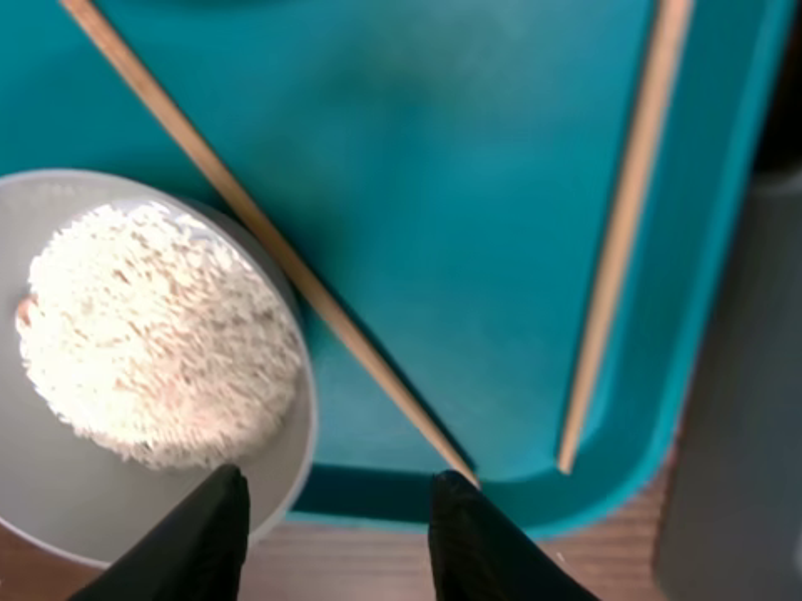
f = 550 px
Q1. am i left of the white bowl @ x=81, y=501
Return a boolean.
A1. False

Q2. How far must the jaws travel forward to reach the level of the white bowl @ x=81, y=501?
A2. 0.060 meters

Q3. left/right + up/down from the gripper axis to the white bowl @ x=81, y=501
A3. 0.085 meters left / 0.066 meters down

